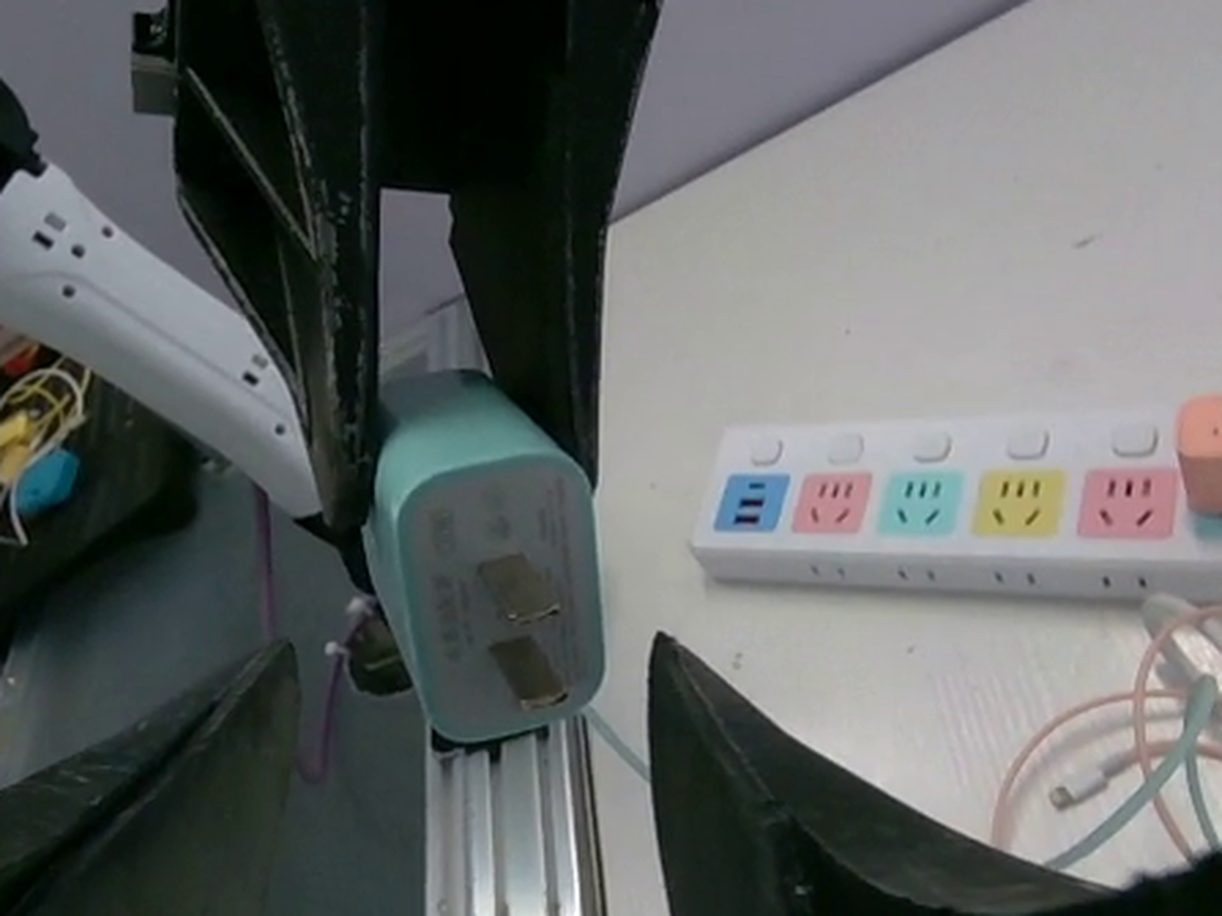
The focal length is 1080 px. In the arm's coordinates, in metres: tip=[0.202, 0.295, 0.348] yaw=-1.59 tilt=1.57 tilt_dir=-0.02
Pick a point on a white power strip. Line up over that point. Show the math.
White power strip: pixel (1023, 504)
Going straight down, the gripper lands at: (470, 661)
Offset right in the picture ~ 0.069 m
Offset up in the picture ~ 0.220 m
Picture right, in the arm's axes = (cos(yaw), sin(yaw)) = (cos(-1.59), sin(-1.59)) = (-0.019, -1.000)
Picture up, in the arm's axes = (-sin(yaw), cos(yaw)) = (1.000, -0.019)
Move = offset right * picture right + offset up * picture up = 0.069 * (-0.019, -1.000) + 0.220 * (1.000, -0.019) = (0.219, -0.073) m
New position = tip + move = (0.202, 0.295) + (0.219, -0.073) = (0.421, 0.222) m
Length of the move = sqrt(0.219**2 + (-0.073)**2) = 0.231 m
Lined up before the move (within 0.02 m)? 0.231 >= 0.02, so no
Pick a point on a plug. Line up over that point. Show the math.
Plug: pixel (482, 512)
Going straight down, the gripper lands at: (470, 661)
Offset right in the picture ~ 0.013 m
Offset up in the picture ~ 0.009 m
Picture right, in the arm's axes = (cos(yaw), sin(yaw)) = (cos(-1.59), sin(-1.59)) = (-0.019, -1.000)
Picture up, in the arm's axes = (-sin(yaw), cos(yaw)) = (1.000, -0.019)
Move = offset right * picture right + offset up * picture up = 0.013 * (-0.019, -1.000) + 0.009 * (1.000, -0.019) = (0.009, -0.013) m
New position = tip + move = (0.202, 0.295) + (0.009, -0.013) = (0.211, 0.282) m
Length of the move = sqrt(0.009**2 + (-0.013)**2) = 0.016 m
Lined up before the move (within 0.02 m)? 0.016 < 0.02, so yes
